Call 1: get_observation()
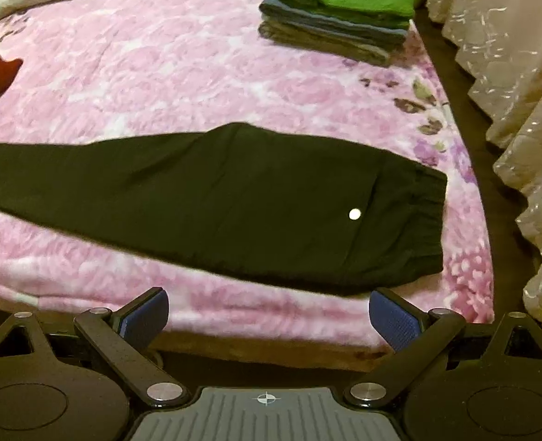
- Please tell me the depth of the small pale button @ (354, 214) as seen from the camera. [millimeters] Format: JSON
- {"value_mm": 451}
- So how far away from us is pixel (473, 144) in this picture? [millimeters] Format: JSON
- {"value_mm": 1216}
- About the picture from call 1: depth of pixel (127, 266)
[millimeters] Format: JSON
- {"value_mm": 442}
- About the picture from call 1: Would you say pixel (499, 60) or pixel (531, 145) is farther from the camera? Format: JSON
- {"value": "pixel (499, 60)"}
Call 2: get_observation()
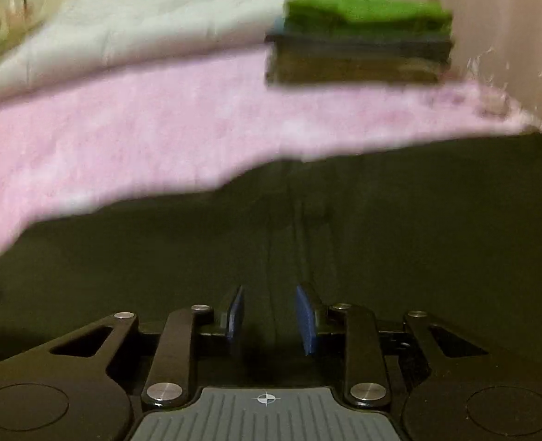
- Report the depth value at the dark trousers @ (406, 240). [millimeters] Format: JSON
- {"value_mm": 198}
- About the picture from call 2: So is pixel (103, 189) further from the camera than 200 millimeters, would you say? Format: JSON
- {"value": true}
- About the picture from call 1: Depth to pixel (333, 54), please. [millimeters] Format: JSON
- {"value_mm": 668}
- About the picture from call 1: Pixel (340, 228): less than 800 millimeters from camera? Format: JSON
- {"value": true}
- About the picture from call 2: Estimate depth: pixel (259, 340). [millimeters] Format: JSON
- {"value_mm": 151}
